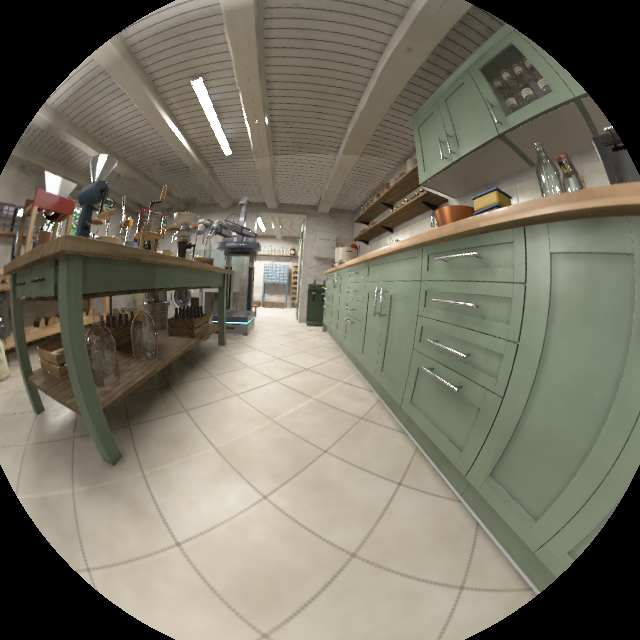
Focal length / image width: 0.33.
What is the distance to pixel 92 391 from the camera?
37.7 centimetres

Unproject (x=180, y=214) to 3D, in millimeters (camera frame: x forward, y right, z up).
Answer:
(1168, -1012, 766)

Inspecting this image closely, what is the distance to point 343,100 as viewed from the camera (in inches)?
39.80

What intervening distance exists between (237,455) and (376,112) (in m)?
2.29

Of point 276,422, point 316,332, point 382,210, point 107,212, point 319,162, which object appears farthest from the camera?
point 316,332

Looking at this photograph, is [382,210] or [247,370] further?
[382,210]

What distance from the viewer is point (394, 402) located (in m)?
1.06

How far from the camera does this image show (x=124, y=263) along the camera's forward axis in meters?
0.57

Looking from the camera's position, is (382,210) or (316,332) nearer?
(382,210)

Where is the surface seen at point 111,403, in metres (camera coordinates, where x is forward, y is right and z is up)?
(0.476, -0.792, -0.317)

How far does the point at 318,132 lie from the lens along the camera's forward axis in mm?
1478

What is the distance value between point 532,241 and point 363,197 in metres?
3.27

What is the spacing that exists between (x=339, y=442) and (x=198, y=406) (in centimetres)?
76.5

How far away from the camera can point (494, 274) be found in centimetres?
42.3

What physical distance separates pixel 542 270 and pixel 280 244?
648.5 cm

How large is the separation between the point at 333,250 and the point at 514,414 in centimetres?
359.0

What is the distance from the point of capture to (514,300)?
35.9 centimetres

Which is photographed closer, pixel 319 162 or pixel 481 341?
pixel 481 341

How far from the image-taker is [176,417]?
81.4 centimetres

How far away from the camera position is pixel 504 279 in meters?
0.39

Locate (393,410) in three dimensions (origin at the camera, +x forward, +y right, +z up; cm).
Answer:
(105.7, 40.9, -50.4)

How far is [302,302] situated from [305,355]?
1.89 metres

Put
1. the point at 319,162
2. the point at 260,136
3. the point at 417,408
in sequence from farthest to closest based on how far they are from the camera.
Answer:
the point at 319,162 > the point at 260,136 > the point at 417,408
